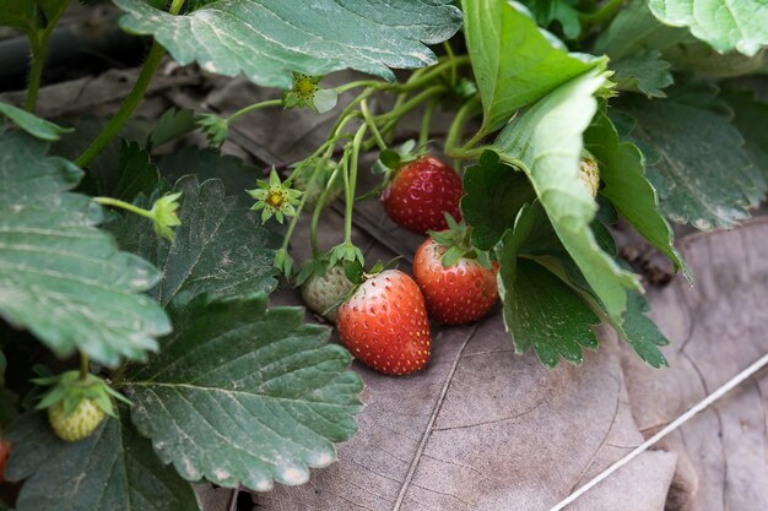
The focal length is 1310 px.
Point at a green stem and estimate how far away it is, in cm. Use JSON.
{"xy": [124, 107], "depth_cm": 45.0}
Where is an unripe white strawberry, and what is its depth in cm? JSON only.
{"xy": [326, 292], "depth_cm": 46.2}
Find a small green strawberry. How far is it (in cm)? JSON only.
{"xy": [77, 403], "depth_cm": 37.9}
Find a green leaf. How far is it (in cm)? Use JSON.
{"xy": [563, 183], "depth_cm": 37.1}
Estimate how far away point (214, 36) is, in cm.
41.0
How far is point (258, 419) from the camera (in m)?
0.400
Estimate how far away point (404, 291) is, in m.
0.450
